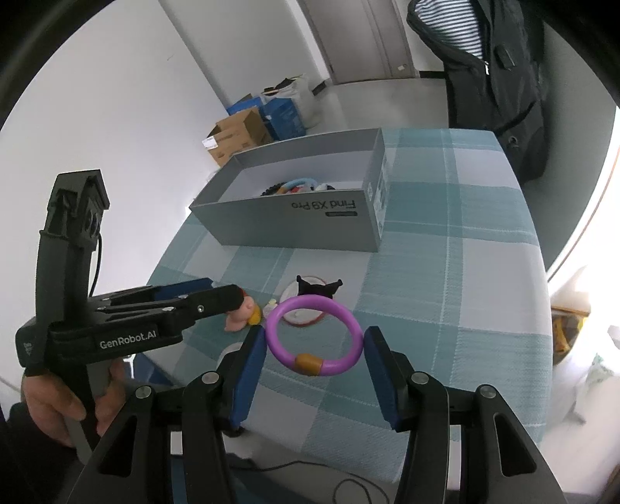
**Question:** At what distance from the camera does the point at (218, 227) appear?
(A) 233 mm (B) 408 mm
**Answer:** A

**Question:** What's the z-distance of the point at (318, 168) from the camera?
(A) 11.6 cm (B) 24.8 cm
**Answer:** B

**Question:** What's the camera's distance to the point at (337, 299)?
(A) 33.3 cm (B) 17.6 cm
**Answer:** B

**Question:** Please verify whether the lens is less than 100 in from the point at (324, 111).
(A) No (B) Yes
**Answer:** B

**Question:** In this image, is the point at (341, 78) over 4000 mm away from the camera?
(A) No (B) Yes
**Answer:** A

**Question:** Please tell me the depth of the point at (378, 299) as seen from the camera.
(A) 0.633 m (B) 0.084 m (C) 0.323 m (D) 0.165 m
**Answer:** D

